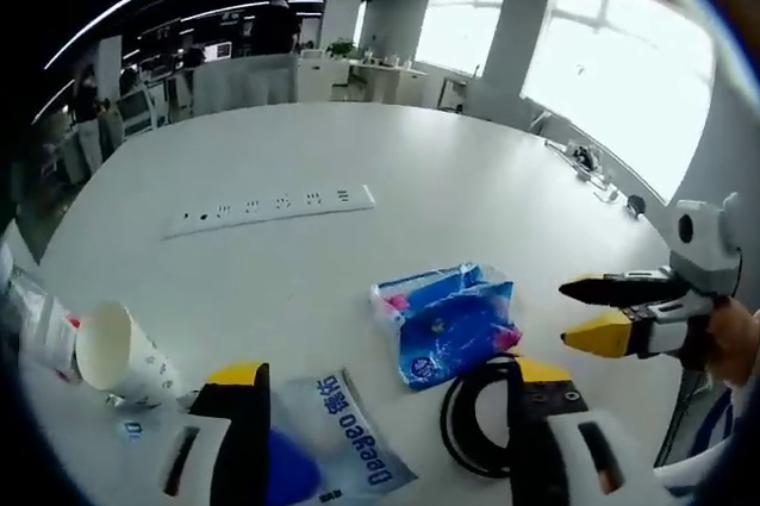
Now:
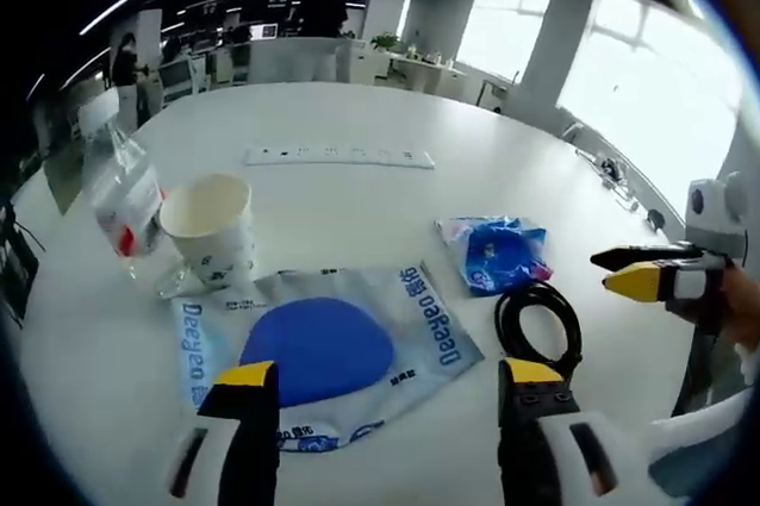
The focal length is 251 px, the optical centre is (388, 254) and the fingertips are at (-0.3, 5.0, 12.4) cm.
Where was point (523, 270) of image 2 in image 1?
[483, 339]
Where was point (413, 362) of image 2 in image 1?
[340, 482]
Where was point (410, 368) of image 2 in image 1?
[336, 488]
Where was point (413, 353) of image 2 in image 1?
[339, 473]
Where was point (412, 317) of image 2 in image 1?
[334, 437]
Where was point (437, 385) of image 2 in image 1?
[368, 502]
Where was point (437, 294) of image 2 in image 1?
[361, 411]
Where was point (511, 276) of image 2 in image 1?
[467, 350]
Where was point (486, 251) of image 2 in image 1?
[433, 328]
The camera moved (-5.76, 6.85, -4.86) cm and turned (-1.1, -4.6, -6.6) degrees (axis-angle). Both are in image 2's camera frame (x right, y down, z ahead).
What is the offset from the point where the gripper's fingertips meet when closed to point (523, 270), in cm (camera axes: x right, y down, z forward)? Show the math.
In image 1: (483, 339)
Lens distortion: too large to triangulate
Estimated depth ≈ 25.3 cm
Right of the camera ≈ 15.1 cm
Down from the camera ≈ 1.8 cm
From the fingertips = (right, down, depth) − fingertips = (15.1, 1.8, 25.3) − (-0.3, 5.0, 12.4) = (15.4, -3.2, 12.9) cm
Would closing now pinch that exact spot? no
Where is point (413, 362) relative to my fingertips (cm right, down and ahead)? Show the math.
In image 1: (340, 482)
Lens distortion: too large to triangulate
Estimated depth ≈ 16.6 cm
Right of the camera ≈ 1.8 cm
Down from the camera ≈ 7.7 cm
From the fingertips = (right, down, depth) − fingertips = (1.8, 7.7, 16.6) − (-0.3, 5.0, 12.4) = (2.1, 2.7, 4.2) cm
Would closing now pinch that exact spot? no
